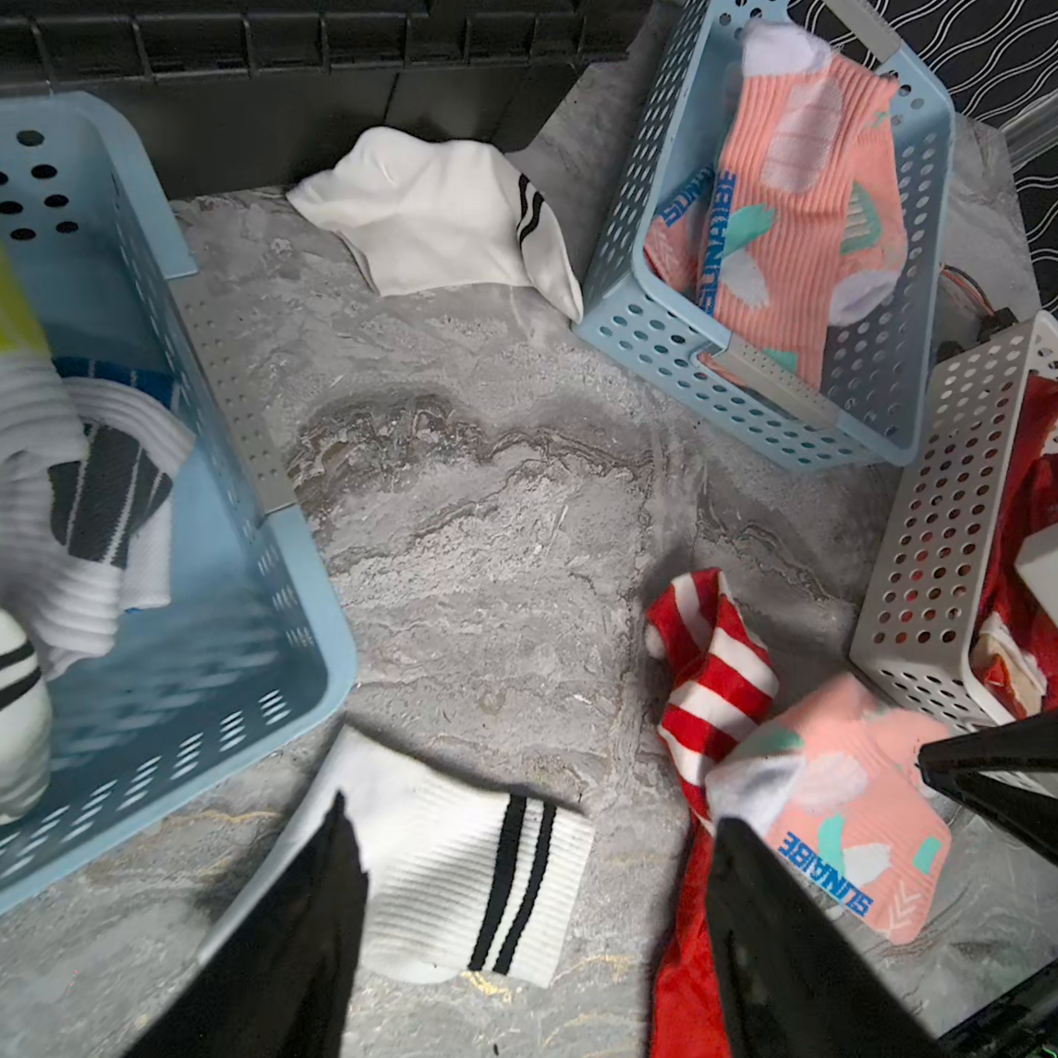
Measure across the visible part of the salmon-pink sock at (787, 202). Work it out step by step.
Real size ~ 12.7 cm
Edge pixels: (715, 188), (902, 225)
Size in pixels = sqrt((902 - 715)**2 + (225 - 188)**2) = 191 px
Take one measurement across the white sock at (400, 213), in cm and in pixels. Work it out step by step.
Real size ~ 13.5 cm
Edge pixels: (288, 198), (561, 235)
Size in pixels = sqrt((561 - 288)**2 + (235 - 198)**2) = 275 px
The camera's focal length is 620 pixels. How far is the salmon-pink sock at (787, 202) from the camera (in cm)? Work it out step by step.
Depth = focal length * real size / size in pixels = 620 * 12.7 / 191 = 41.2 cm
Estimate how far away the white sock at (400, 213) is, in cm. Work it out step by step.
Depth = focal length * real size / size in pixels = 620 * 13.5 / 275 = 30.4 cm
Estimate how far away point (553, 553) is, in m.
0.343
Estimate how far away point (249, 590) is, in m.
0.268
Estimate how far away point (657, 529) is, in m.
0.376
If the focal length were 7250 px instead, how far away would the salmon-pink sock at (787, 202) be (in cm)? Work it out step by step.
Depth = focal length * real size / size in pixels = 7250 * 12.7 / 191 = 482.1 cm
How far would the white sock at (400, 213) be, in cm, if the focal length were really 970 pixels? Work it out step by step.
Depth = focal length * real size / size in pixels = 970 * 13.5 / 275 = 47.6 cm
